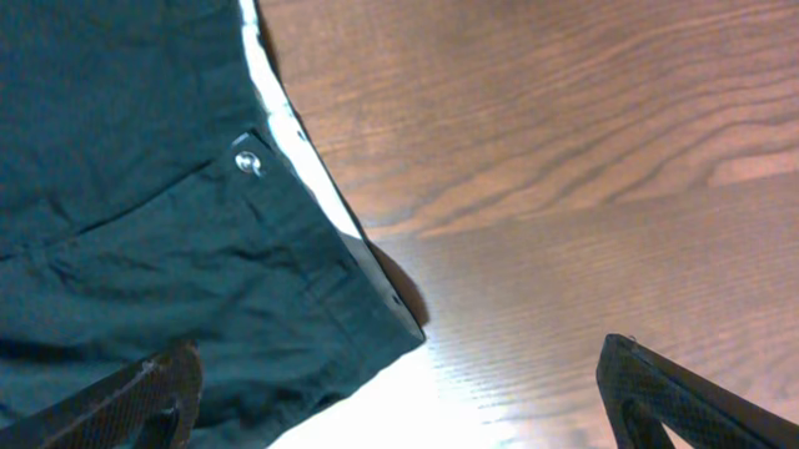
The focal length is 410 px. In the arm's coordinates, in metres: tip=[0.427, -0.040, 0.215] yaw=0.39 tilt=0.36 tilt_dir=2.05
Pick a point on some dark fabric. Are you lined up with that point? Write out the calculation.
Dark fabric: at (165, 247)
Where the gripper would land: (406, 246)
Gap right in the picture ≈ -0.195 m
Gap up in the picture ≈ -0.004 m
Picture right, in the arm's axes = (cos(yaw), sin(yaw)) = (cos(0.39), sin(0.39)) = (0.925, 0.380)
Picture up, in the arm's axes = (-sin(yaw), cos(yaw)) = (-0.380, 0.925)
Move = gap right * picture right + gap up * picture up = -0.195 * (0.925, 0.380) + (-0.004) * (-0.380, 0.925) = (-0.179, -0.078) m
Target = tip + move = (0.427, -0.040) + (-0.179, -0.078) = (0.248, -0.118) m
Distance to move = sqrt((-0.179)^2 + (-0.078)^2) = 0.195 m
Lined up (within 0.02 m)? 0.195 >= 0.02, so no
